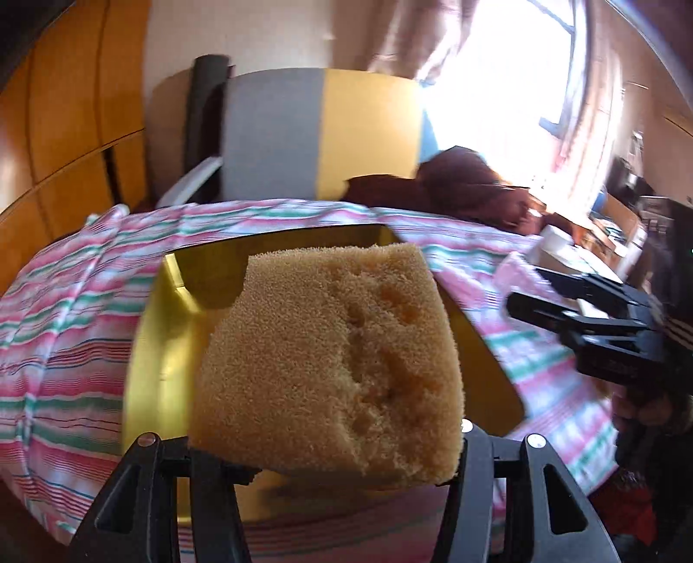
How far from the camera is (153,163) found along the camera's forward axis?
3.205ft

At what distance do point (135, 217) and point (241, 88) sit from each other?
2.239 feet

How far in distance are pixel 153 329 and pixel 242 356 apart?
0.670 feet

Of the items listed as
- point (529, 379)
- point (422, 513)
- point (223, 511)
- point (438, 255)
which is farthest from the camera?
point (438, 255)

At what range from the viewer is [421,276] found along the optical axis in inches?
2.87

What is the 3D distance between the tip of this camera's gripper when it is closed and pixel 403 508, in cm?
12.2

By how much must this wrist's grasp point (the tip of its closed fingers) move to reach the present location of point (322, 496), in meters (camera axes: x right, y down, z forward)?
(-0.013, 0.101, 0.020)

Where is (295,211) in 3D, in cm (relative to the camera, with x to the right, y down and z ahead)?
(-7.8, -15.6, 43.3)

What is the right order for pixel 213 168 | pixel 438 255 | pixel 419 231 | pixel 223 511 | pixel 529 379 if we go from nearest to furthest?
pixel 223 511 < pixel 529 379 < pixel 438 255 < pixel 419 231 < pixel 213 168

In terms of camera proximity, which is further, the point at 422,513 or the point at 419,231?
the point at 419,231

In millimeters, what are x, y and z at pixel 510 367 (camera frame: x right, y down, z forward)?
(184, 70, 241)

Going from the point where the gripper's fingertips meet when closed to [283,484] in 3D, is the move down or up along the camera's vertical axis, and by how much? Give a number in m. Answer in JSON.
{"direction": "down", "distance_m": 0.095}

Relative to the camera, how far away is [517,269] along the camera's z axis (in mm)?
166

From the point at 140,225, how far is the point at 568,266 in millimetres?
771

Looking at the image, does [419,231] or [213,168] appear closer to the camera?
[419,231]

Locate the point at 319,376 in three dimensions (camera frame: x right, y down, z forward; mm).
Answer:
(-5, 17, 60)

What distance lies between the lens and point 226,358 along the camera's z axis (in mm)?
64

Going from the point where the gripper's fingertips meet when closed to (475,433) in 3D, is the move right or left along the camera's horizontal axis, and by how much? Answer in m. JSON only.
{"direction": "right", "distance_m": 0.044}

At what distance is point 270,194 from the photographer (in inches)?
36.66

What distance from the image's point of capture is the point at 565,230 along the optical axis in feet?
1.902

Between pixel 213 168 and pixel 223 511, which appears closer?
pixel 223 511

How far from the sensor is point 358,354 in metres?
0.064

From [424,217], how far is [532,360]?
13.47 inches

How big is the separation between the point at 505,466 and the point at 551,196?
64.83 inches

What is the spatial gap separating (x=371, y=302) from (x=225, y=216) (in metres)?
0.435

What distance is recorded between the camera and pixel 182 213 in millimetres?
416

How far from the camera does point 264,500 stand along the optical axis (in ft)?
0.470
